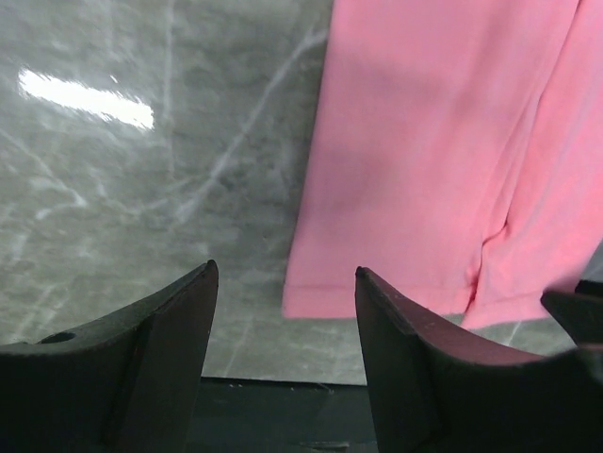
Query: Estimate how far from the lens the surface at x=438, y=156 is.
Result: Estimated at 0.207m.
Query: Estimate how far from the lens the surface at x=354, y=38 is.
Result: Estimated at 0.166m.
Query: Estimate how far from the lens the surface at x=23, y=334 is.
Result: Estimated at 0.208m.
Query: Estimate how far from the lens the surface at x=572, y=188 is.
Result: Estimated at 0.240m.
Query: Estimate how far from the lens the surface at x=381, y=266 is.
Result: Estimated at 0.240m.
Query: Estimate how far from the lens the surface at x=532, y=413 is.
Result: Estimated at 0.042m.
